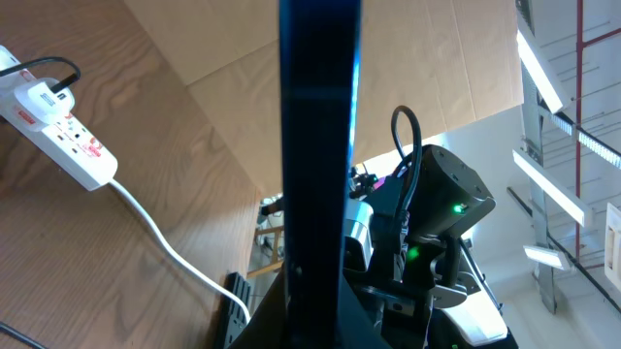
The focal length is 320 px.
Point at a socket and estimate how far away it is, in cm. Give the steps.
Pixel: (65, 140)
Opposite edges: (38, 146), (70, 113)
Span in the image = √((70 − 38)² + (146 − 113)²) = 46 px
Physical span ≈ 6.0 cm
Distance from the camera = focal length × physical span / span in the image = 320 × 6.0 / 46 = 41.7 cm
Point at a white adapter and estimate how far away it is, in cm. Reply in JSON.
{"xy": [35, 108], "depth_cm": 36.2}
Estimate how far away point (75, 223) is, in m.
0.410
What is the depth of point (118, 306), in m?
0.424
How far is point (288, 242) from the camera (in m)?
0.060
